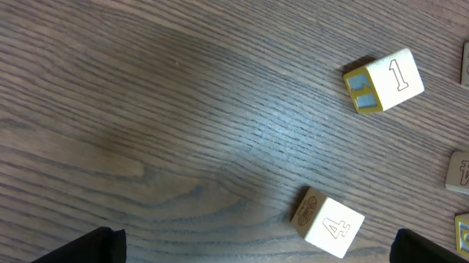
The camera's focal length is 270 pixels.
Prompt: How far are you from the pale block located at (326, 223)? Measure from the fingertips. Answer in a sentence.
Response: The pale block located at (326, 223) lies roughly 0.083 metres from the fingertips.

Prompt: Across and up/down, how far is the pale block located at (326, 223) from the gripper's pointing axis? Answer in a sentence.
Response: Aligning the claw with the pale block located at (326, 223) in the gripper's own frame takes 0.049 metres right and 0.039 metres down.

